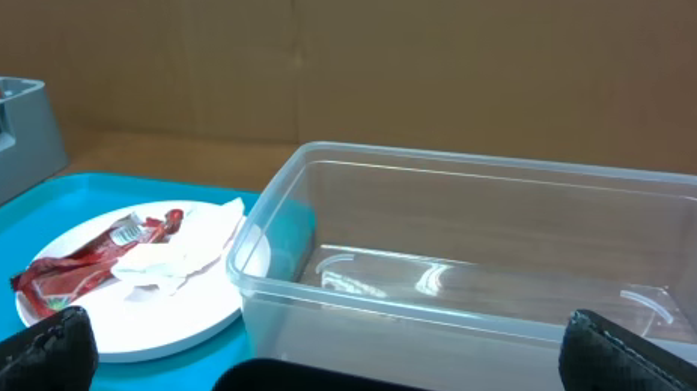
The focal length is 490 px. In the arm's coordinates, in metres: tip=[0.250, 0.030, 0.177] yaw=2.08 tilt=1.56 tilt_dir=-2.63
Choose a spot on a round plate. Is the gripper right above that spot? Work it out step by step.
Round plate: at (151, 324)
Spot straight below the gripper: below the picture
Offset right in the picture ≈ -0.123 m
Offset up in the picture ≈ 0.189 m
Picture right, in the arm's axes = (cos(yaw), sin(yaw)) = (cos(2.08), sin(2.08)) = (-0.487, 0.873)
Picture up, in the arm's axes = (-sin(yaw), cos(yaw)) = (-0.873, -0.487)
Move = offset right * picture right + offset up * picture up = -0.123 * (-0.487, 0.873) + 0.189 * (-0.873, -0.487) = (-0.105, -0.199) m
Goal = tip + move = (0.250, 0.030) + (-0.105, -0.199) = (0.145, -0.169) m
Length of the move = sqrt((-0.105)^2 + (-0.199)^2) = 0.225 m
Lined up (within 0.02 m)? 0.225 >= 0.02, so no
